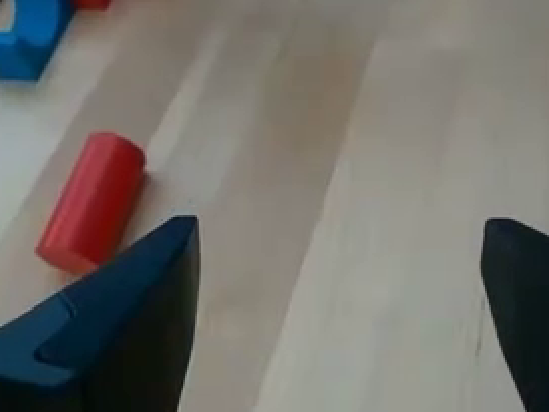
In the picture, would the red cylinder at <101, 191> be moved right or left to get to the blue notched block at <15, 51>?
=> left
Against the blue notched block at <15, 51>, is the red cylinder at <101, 191> down or up in the picture?
=> down
Do you think the red cylinder at <101, 191> is narrow enough for the gripper fingers if they open to 1 centimetre?
=> Nope
